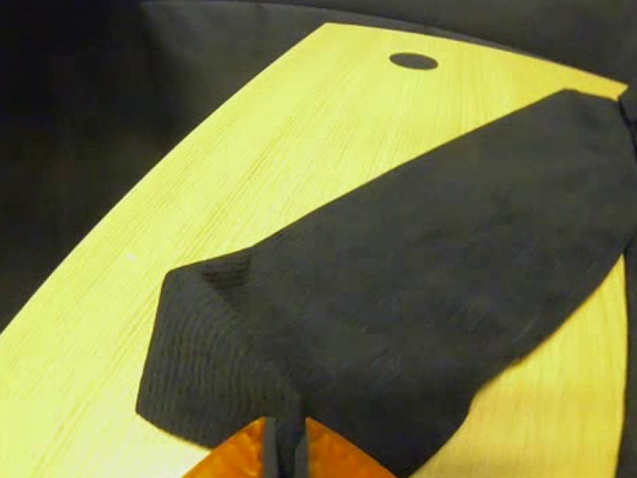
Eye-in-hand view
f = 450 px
Input: I'd like the distance from the camera to point (59, 378). Measure in inches.
Output: 6
Input: What's the z-distance of point (452, 8) from the camera in inches?
Output: 24
Input: How far would I have to move to get from point (611, 336) to point (17, 385) in a straight line in inches?
Output: 11
